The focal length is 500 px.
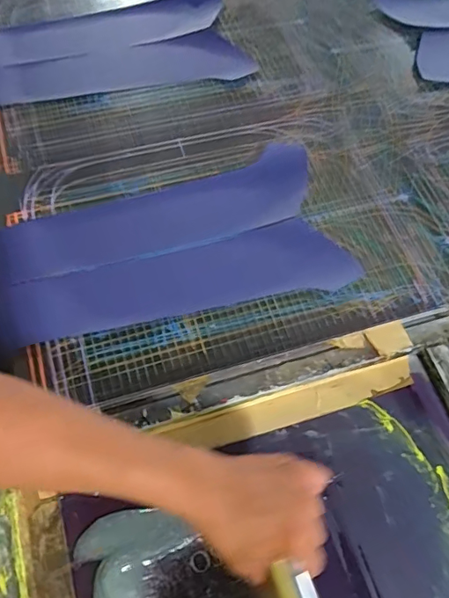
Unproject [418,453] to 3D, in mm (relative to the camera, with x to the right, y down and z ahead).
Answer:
(207, 165, 523)

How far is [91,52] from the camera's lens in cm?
82.4

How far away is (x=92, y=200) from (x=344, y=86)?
44.0cm

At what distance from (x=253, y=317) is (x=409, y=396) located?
19.9 centimetres

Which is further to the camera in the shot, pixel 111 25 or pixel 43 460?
pixel 111 25

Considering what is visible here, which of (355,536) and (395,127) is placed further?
(395,127)

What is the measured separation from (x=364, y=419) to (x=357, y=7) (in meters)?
0.750

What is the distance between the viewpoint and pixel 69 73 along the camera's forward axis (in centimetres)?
80.5

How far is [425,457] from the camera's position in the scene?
1.710 feet

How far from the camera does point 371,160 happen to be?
0.729m

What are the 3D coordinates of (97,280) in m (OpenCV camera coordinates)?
(-0.160, -0.023, 0.639)

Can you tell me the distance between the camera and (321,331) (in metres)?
0.592

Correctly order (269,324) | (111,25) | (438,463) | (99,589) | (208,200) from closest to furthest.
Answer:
(99,589), (438,463), (269,324), (208,200), (111,25)

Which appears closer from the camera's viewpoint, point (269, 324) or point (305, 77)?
point (269, 324)

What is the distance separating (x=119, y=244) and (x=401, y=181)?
15.81 inches

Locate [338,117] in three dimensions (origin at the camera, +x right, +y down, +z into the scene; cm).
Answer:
(17.3, -27.3, 76.9)

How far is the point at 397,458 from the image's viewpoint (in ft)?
1.705

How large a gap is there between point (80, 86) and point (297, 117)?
1.088 feet

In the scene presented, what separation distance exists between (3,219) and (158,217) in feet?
0.656

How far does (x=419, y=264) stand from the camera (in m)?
0.644

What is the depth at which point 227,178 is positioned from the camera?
0.693 m

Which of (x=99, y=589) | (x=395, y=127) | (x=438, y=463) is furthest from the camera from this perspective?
(x=395, y=127)

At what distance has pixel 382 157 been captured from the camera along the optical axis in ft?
2.407
